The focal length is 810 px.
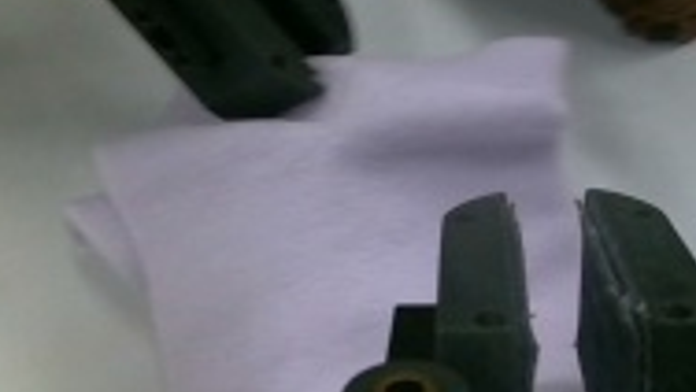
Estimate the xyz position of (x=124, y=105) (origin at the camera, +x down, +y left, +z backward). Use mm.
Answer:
(-22, 54, -210)

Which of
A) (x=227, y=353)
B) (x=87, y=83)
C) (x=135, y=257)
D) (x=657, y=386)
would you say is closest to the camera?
(x=657, y=386)

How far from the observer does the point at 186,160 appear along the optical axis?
0.560 feet

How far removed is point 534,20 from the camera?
0.662 feet

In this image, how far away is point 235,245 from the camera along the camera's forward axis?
6.39 inches

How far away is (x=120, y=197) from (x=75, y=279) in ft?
0.07

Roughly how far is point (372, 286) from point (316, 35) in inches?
2.20

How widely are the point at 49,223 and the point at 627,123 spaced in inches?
5.19

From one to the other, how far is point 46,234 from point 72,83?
0.155 ft

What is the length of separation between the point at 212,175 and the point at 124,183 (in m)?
0.02

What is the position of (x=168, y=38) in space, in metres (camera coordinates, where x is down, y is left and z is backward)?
(-0.030, 0.033, -0.160)

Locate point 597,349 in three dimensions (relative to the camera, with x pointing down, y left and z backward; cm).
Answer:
(1.7, -2.8, -8.8)

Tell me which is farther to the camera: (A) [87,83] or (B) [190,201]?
(A) [87,83]

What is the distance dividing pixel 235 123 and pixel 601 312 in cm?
10.2

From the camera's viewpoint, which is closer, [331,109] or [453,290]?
[453,290]

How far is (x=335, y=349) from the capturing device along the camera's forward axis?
140 mm

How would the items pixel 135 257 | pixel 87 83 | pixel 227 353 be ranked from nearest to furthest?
pixel 227 353, pixel 135 257, pixel 87 83

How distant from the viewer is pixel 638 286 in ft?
0.26

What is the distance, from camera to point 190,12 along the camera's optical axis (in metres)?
0.16

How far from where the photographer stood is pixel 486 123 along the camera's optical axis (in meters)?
0.16

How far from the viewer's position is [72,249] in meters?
0.19

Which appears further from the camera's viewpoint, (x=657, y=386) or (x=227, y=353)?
(x=227, y=353)

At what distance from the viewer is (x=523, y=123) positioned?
159 mm
